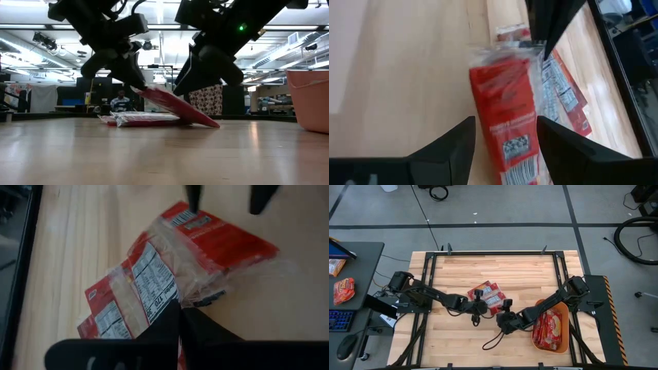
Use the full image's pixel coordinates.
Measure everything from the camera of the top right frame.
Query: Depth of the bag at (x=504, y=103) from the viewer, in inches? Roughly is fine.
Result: The bag at (x=504, y=103) sits about 5in away.
